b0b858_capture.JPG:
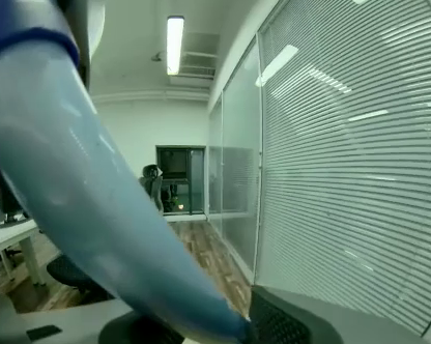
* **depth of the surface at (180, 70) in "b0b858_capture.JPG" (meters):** 3.1
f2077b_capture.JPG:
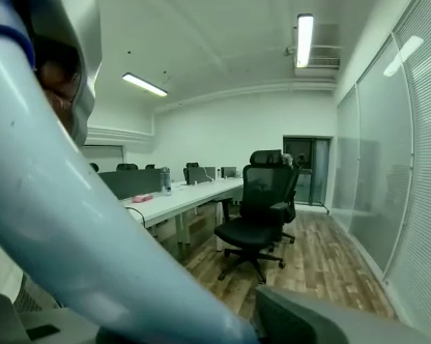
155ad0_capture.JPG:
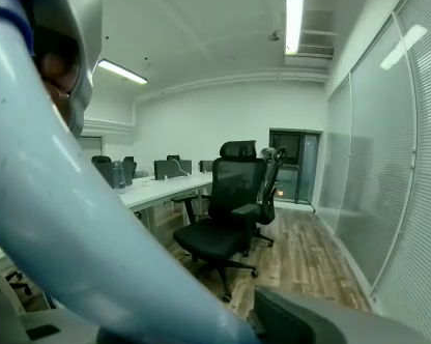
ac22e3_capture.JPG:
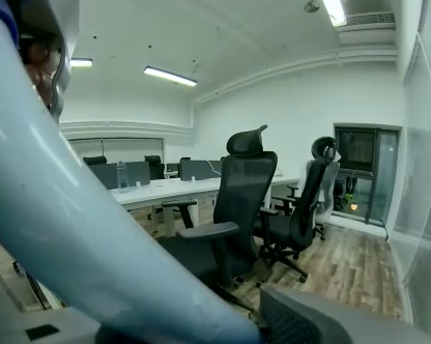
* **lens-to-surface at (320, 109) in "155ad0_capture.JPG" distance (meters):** 3.1
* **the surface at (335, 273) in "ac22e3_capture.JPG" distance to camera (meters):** 1.1
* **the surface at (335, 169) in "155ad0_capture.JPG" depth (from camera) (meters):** 2.3
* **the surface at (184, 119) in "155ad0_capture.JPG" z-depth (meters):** 4.1
